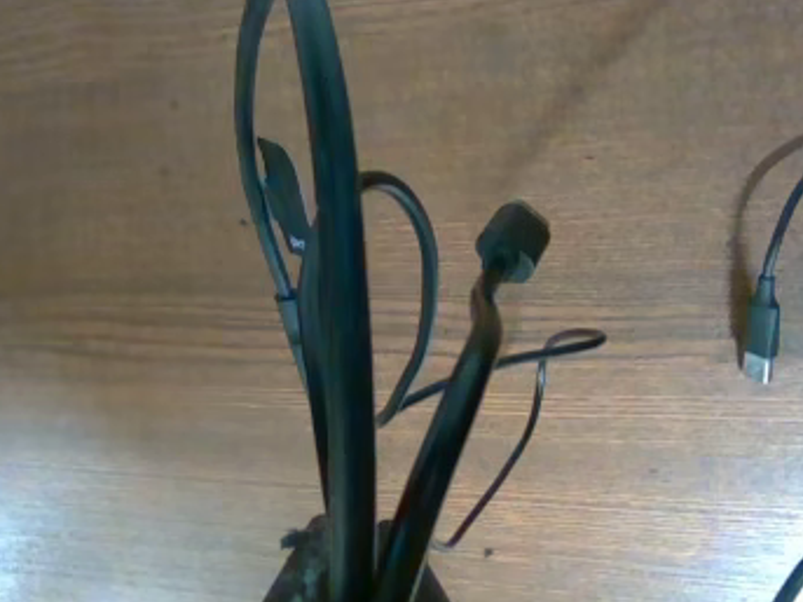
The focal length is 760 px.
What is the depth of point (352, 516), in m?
0.083
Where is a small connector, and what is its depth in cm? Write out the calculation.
Location: (759, 347)
Edges: (760, 277), (760, 382)
Span in pixels = 382 - 277 = 105 px
Real span ≈ 4.8 cm
Distance from the camera = focal length × real span / span in pixels = 760 × 4.8 / 105 = 34.7 cm
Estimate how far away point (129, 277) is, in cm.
43.8
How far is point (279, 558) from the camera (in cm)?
42.5
